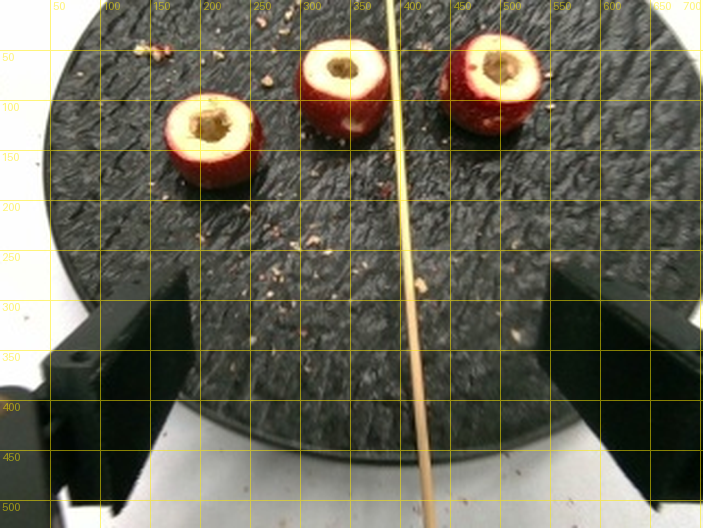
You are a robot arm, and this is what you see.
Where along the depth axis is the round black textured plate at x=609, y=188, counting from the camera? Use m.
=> 0.155 metres
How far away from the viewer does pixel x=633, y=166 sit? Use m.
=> 0.156 metres
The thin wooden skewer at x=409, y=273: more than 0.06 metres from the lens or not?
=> yes
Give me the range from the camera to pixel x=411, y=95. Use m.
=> 0.172 metres
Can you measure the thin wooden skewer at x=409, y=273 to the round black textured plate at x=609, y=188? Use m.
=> 0.071 metres
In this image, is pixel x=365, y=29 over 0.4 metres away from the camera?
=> no
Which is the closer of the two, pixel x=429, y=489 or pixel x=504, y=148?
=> pixel x=429, y=489
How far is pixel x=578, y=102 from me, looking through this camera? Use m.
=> 0.168 metres
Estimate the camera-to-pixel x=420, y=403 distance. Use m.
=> 0.119 metres
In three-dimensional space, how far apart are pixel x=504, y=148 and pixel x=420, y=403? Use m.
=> 0.093 metres
